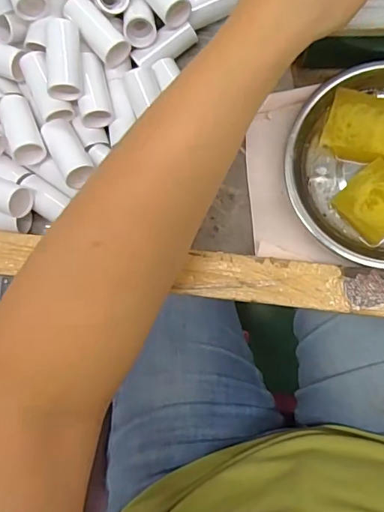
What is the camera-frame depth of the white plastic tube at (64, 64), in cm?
29.2
